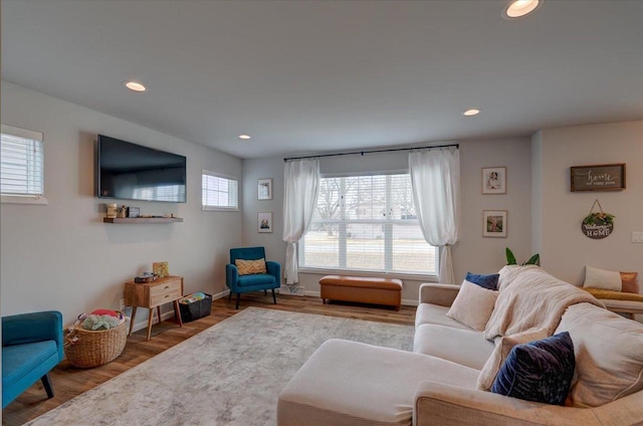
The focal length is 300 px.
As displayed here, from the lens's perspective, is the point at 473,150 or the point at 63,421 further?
the point at 473,150

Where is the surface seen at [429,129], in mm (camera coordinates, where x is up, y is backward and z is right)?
(1066, -3750, 1372)

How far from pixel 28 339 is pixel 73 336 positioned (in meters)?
0.41

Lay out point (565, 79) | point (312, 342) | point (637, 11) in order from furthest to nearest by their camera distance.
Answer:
point (312, 342), point (565, 79), point (637, 11)

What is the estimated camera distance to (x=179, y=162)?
13.3ft

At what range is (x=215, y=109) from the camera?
10.1ft

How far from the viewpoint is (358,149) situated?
4781 mm

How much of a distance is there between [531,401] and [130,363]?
310 cm

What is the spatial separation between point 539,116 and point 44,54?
448 centimetres

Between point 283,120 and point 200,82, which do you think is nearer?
point 200,82

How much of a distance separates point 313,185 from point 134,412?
3.66 metres

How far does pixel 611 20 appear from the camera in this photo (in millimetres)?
1720

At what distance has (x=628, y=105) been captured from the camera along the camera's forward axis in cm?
295

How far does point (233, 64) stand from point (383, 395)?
2351 mm

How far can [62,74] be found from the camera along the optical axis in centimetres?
234

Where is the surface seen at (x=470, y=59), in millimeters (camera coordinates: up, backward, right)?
(1102, -2123, 1073)

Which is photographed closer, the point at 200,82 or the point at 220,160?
the point at 200,82

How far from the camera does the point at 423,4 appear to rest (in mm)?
1595

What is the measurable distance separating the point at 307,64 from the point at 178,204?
293 centimetres

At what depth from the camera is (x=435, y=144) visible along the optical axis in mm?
4402

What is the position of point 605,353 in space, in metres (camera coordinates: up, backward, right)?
(-0.57, -1.20, 1.15)

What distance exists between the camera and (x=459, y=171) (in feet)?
14.1

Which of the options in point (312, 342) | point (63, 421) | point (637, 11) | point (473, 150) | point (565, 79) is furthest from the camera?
point (473, 150)
